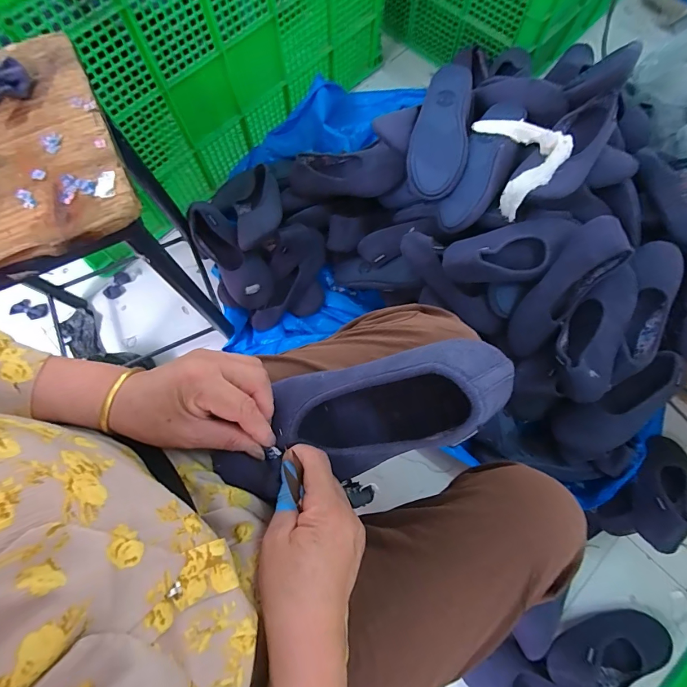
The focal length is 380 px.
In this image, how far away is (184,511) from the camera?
22.8cm

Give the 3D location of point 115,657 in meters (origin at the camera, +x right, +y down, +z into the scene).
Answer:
(-0.097, 0.135, 0.162)

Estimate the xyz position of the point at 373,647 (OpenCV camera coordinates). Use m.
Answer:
(0.024, 0.245, 0.305)

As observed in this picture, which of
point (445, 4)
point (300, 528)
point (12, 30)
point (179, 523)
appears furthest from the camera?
point (445, 4)

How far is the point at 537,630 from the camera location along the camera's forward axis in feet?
2.227

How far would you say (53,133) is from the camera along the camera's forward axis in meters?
0.422

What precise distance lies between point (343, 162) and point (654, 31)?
1.181 metres

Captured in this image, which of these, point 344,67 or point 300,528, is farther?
point 344,67

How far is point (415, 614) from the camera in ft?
1.038

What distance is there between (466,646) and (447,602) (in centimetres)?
3.8

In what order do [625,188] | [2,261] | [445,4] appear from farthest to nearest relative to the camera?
[445,4]
[625,188]
[2,261]

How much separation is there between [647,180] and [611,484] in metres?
0.614

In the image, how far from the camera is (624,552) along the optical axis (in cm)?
76.6

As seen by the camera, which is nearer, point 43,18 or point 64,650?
point 64,650

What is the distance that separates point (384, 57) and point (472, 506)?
1.299m

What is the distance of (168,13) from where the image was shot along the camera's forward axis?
651mm

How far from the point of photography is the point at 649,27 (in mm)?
1182

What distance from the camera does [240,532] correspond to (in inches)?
11.03

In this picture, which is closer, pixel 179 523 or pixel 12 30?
pixel 179 523

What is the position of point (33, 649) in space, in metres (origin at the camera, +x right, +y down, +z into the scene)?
(-0.114, 0.112, 0.139)

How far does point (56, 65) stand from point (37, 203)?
19.6cm

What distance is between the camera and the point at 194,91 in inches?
30.50

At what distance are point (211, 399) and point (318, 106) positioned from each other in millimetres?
957
